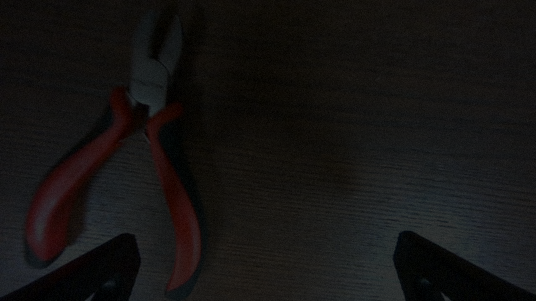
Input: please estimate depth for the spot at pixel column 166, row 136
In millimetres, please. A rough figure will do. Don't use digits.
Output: ninety-one millimetres
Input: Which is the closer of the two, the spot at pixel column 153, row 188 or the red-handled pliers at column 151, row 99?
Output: the red-handled pliers at column 151, row 99
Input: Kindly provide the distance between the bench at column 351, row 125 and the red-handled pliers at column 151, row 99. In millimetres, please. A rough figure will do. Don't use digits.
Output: seventy-two millimetres
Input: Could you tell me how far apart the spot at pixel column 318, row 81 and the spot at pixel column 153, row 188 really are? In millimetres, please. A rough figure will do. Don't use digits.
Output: seventy-six millimetres
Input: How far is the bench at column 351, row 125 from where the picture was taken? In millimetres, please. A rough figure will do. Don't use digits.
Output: one hundred three millimetres
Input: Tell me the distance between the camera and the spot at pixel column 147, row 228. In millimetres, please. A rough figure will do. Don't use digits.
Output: one hundred fourteen millimetres
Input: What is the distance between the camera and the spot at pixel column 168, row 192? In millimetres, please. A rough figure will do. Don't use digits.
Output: ninety-five millimetres
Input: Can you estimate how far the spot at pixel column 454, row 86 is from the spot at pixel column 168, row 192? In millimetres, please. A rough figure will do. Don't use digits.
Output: one hundred ten millimetres
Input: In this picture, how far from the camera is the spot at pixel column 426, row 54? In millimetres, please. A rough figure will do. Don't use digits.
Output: ninety-six millimetres
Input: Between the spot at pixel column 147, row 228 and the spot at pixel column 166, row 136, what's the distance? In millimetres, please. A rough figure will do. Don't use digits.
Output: forty-seven millimetres
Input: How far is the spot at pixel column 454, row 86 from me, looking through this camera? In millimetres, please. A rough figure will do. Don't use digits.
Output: ninety-nine millimetres
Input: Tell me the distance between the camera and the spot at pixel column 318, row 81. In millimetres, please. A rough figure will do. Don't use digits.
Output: ninety-eight millimetres
